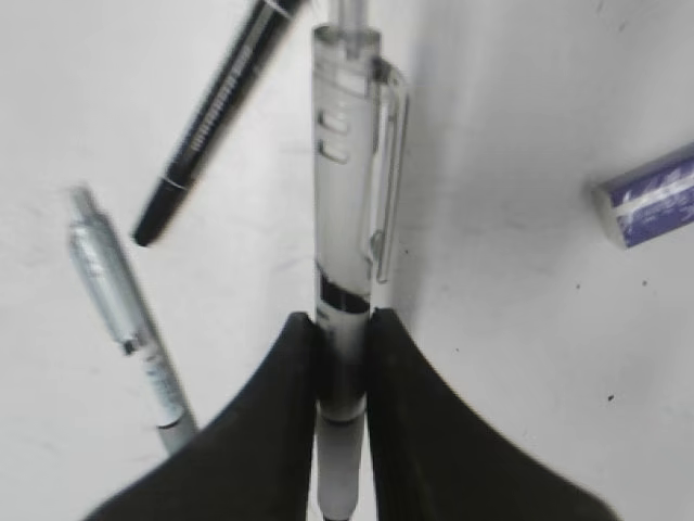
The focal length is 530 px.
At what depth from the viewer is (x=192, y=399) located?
220mm

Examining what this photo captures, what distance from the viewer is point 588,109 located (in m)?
0.169

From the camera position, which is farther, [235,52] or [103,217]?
[103,217]

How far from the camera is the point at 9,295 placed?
0.686 feet

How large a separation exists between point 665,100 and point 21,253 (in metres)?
0.229

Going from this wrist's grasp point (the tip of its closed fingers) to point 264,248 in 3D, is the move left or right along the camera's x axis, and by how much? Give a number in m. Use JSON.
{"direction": "left", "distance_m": 0.030}

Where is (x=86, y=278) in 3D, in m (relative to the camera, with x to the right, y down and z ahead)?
(-0.100, 0.014, 0.204)

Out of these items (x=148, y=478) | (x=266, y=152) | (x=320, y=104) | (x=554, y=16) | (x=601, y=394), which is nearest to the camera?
(x=148, y=478)

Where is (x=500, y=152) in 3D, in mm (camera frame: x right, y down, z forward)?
(50, -29, 176)

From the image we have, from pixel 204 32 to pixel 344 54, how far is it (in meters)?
0.099

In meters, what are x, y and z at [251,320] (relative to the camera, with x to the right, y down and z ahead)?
(-0.038, 0.031, 0.206)

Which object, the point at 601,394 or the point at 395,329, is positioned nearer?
the point at 395,329

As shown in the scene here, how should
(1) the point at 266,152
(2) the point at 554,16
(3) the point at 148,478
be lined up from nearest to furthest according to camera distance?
1. (3) the point at 148,478
2. (2) the point at 554,16
3. (1) the point at 266,152

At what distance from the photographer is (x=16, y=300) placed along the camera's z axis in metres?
0.210

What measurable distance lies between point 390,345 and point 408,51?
0.102m

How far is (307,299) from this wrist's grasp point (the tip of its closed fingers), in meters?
0.081

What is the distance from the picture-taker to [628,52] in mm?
162

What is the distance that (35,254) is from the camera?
0.201 metres

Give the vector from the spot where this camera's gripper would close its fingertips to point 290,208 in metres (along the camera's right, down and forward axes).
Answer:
(-0.020, -0.037, 0.067)

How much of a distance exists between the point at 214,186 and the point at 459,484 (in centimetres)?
14.7

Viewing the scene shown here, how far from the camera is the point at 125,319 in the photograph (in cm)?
20.9

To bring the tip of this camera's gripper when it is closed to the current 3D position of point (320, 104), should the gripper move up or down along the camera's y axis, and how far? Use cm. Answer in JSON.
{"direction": "up", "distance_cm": 4.8}

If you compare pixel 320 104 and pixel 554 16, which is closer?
pixel 320 104

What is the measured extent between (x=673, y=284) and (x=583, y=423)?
0.064 metres

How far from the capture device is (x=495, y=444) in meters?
0.071

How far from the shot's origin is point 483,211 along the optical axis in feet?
0.602

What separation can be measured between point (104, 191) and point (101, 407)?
0.316ft
